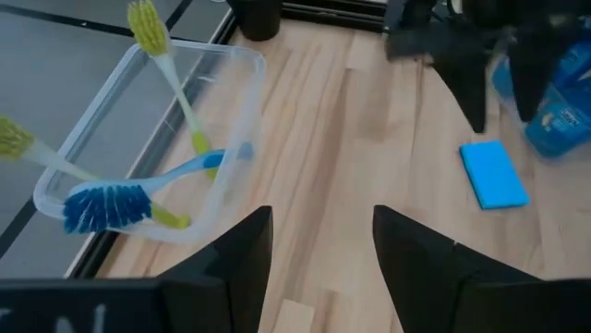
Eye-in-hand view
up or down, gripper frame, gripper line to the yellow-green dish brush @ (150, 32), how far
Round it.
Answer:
up: 9 cm
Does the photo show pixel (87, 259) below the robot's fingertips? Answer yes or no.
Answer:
yes
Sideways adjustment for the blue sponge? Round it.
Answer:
right: 28 cm
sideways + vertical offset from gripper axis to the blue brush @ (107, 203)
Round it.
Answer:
left: 18 cm / down: 6 cm
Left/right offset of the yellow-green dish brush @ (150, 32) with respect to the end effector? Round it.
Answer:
left: 19 cm
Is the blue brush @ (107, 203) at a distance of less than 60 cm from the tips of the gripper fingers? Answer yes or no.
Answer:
yes
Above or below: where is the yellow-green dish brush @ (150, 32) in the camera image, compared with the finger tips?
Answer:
above
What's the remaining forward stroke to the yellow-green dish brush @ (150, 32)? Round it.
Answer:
approximately 29 cm
